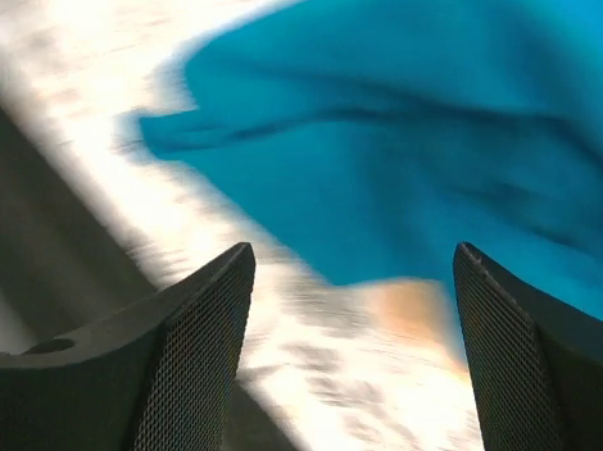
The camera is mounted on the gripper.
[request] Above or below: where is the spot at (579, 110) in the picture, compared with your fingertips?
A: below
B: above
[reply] B
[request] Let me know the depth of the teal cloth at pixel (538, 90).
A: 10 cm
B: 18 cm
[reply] B
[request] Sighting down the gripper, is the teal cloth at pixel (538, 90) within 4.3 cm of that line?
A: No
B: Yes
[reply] A
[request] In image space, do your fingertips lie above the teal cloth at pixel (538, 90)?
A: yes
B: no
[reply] B
